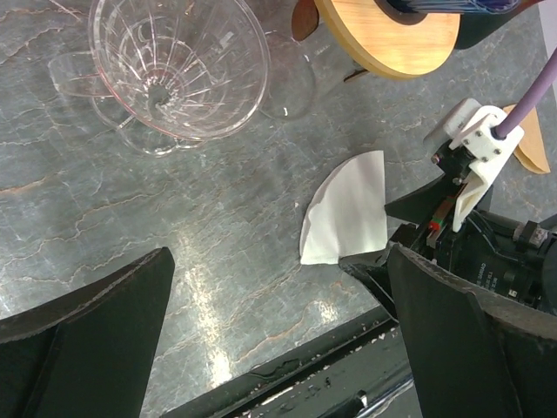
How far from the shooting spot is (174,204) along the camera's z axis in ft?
0.952

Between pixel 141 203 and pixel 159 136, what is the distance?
53 mm

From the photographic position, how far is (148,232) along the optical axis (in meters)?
0.279

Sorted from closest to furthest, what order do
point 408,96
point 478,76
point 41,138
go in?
point 41,138 → point 408,96 → point 478,76

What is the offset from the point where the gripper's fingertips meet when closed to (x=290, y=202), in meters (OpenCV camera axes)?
(0.010, -0.025, 0.194)

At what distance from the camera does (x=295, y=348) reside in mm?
338

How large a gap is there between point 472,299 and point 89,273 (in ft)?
0.805

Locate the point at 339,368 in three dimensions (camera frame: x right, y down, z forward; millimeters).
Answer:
(59, 153, 357)

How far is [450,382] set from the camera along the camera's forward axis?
3.73 inches

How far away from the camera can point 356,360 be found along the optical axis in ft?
1.205

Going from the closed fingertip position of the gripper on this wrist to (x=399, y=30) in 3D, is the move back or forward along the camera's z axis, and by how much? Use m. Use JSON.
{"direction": "forward", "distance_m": 0.068}

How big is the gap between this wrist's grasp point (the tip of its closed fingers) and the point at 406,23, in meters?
0.166

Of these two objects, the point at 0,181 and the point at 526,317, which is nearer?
the point at 526,317

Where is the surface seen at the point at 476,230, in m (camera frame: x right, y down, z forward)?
(0.140, 0.015, 0.262)

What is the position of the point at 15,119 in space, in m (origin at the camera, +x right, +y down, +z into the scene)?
(-0.169, -0.057, 0.242)

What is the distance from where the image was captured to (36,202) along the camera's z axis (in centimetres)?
24.5

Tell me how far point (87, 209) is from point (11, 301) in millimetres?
72

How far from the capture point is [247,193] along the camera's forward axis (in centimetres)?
32.2

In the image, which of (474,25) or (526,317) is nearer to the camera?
(526,317)

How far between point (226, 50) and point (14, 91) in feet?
0.458

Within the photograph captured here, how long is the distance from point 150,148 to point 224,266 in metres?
0.109

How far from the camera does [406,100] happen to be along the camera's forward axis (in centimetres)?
43.2

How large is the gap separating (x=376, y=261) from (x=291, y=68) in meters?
0.194

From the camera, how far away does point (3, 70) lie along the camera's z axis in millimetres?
241

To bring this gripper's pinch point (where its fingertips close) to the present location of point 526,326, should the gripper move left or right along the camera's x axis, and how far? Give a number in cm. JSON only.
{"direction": "right", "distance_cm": 4.7}

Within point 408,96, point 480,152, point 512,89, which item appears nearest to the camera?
point 480,152

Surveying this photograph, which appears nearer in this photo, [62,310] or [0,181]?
[62,310]
